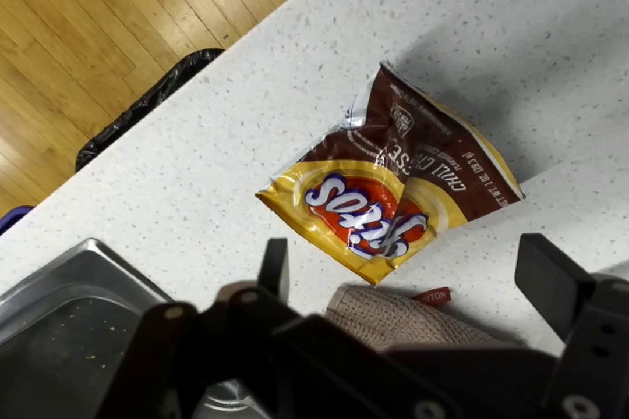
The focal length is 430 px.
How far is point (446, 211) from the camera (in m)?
0.261
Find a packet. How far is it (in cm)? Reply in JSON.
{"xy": [403, 175], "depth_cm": 23.4}
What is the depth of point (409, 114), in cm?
22.0
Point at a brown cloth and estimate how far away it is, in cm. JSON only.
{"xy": [387, 320], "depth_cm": 32.6}
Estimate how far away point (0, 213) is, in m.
1.479
